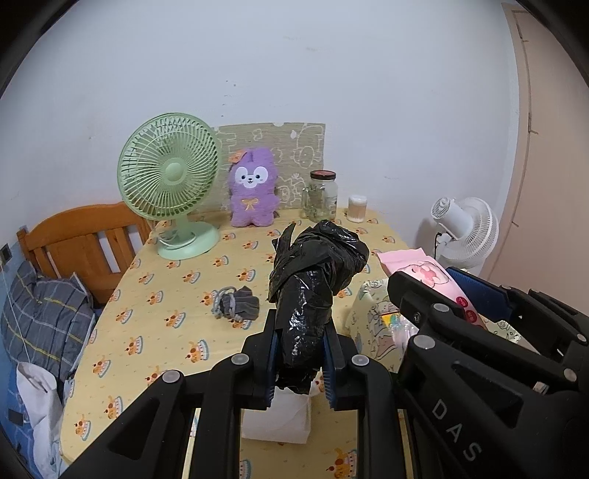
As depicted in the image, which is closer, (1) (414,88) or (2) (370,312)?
(2) (370,312)

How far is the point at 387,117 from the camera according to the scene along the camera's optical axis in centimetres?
59.5

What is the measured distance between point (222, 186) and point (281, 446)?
664mm

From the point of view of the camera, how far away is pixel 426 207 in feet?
2.637

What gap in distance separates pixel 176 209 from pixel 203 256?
0.134m

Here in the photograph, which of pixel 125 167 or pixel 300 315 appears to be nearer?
pixel 300 315

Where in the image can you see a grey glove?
(236, 302)

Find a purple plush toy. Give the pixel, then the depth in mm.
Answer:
[252, 192], 572 mm

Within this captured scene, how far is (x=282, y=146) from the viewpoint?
0.615 metres

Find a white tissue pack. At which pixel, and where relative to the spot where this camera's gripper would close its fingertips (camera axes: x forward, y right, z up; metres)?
(276, 416), offset (0.065, -0.021, -0.133)

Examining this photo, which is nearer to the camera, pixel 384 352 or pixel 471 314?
pixel 471 314

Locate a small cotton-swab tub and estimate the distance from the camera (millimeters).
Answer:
(356, 208), 632 millimeters

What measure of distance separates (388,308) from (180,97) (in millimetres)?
722

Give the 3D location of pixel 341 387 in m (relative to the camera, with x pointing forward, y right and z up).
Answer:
(0.065, 0.015, -0.043)

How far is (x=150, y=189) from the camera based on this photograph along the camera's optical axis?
339 millimetres

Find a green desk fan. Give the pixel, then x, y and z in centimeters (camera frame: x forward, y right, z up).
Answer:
[169, 181], at (34.9, -23.1, 13.8)

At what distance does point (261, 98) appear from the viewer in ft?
1.713

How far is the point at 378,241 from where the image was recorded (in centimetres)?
55.2

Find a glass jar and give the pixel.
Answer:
[323, 195]

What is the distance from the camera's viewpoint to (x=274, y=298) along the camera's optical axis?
4.45 inches

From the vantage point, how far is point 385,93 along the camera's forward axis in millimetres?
548

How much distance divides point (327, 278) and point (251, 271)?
362mm

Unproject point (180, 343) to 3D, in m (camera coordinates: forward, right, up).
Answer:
(0.293, -0.176, -0.131)
